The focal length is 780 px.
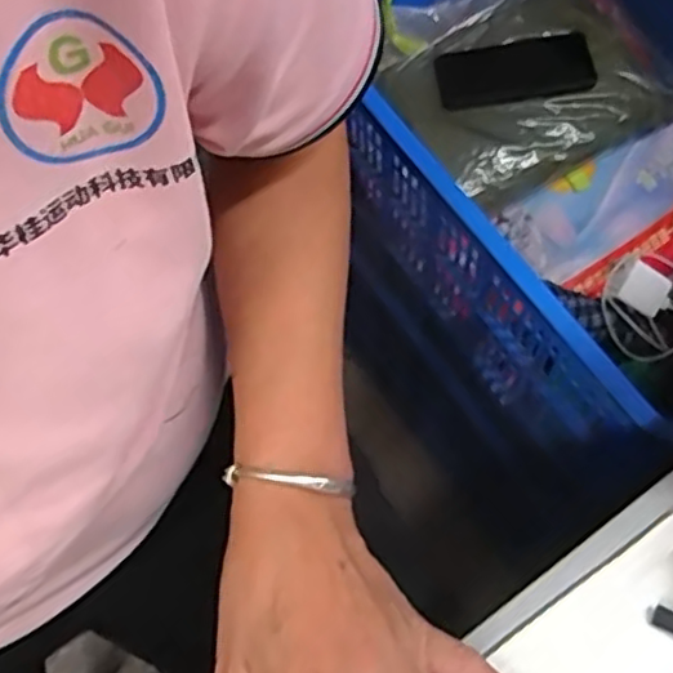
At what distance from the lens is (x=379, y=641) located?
331 millimetres

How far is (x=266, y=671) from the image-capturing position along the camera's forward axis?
328mm

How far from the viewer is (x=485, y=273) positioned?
688mm

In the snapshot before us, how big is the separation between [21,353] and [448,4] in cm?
77.3

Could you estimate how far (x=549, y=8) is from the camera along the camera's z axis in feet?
2.783

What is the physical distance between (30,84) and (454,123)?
2.177 feet

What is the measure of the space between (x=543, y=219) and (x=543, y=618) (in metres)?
0.553

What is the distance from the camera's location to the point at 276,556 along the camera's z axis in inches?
13.53

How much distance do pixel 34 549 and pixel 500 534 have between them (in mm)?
686

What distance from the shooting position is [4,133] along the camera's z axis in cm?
21.2

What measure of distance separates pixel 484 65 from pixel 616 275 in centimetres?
27.1

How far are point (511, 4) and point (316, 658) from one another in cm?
76.5

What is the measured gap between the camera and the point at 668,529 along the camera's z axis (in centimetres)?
37.5

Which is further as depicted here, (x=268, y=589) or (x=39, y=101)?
(x=268, y=589)

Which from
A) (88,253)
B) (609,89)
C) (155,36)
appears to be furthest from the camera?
(609,89)

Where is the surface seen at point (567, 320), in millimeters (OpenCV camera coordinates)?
(177, -13, 586)

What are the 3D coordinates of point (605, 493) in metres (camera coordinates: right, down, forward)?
(0.234, 0.134, 0.681)

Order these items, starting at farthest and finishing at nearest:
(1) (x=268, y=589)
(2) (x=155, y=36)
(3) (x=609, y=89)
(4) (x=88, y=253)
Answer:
(3) (x=609, y=89), (1) (x=268, y=589), (4) (x=88, y=253), (2) (x=155, y=36)

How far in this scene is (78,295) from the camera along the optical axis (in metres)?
0.258

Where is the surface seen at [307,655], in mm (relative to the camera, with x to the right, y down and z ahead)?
(-10, 122, 322)

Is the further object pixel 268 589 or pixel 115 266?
pixel 268 589

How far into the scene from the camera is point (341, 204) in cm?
40.6

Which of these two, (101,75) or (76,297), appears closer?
(101,75)
